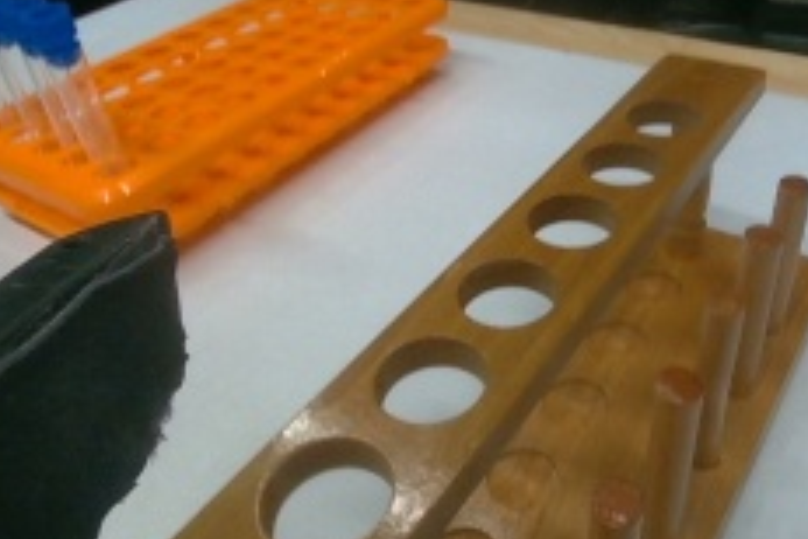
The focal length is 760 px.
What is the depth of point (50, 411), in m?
0.064
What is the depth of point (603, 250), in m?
0.179
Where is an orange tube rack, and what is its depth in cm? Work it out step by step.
Position in the image: (232, 96)
Opposite edges: (9, 212), (441, 14)
Apparent span = sqrt((441 - 9)^2 + (212 - 14)^2) = 475 px
Physical span ≈ 24.2 cm
Depth = focal length * physical span / apparent span = 760 * 24.2 / 475 = 38.7 cm
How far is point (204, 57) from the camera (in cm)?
39.9
